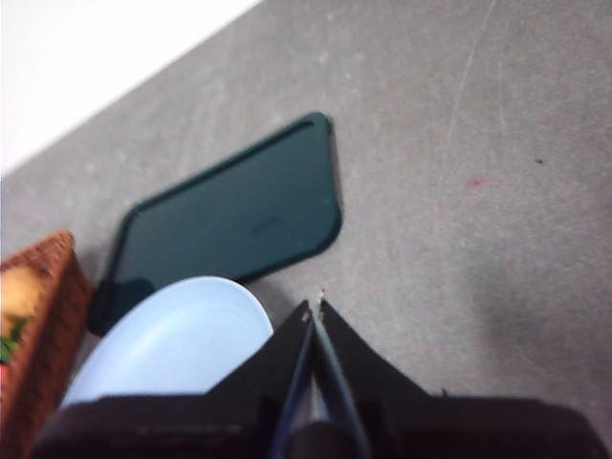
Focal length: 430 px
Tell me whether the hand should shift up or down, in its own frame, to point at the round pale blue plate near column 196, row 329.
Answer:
Down.
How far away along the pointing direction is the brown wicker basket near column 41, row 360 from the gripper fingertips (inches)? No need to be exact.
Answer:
7 in.
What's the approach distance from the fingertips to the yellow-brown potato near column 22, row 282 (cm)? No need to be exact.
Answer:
25 cm.
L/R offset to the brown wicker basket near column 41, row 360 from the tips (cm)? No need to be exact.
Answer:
Left 21 cm.
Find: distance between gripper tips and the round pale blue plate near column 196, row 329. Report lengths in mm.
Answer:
223 mm.
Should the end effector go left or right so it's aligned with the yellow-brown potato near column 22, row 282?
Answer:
Left.
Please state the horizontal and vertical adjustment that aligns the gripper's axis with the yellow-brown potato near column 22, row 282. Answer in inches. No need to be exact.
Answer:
Left 11 in and down 5 in.
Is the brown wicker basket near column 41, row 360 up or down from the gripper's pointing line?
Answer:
Down.
